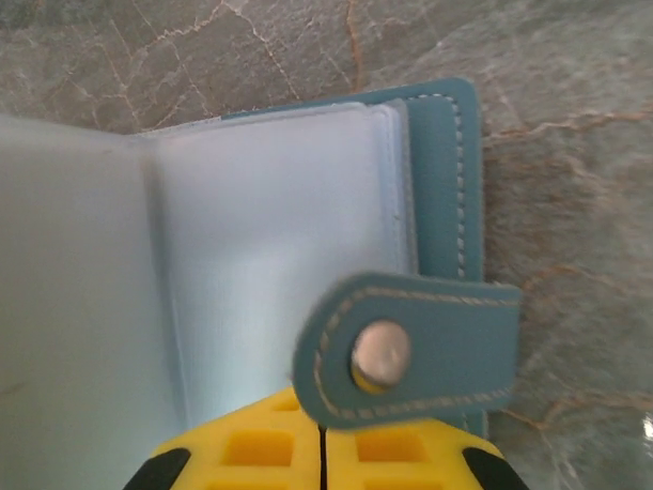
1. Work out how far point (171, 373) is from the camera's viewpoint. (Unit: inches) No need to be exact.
4
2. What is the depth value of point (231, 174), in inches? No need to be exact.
4
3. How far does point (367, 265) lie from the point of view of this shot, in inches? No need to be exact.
3
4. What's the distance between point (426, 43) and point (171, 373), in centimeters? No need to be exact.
10
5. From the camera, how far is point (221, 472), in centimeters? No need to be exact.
6
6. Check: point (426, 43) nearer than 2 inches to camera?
no
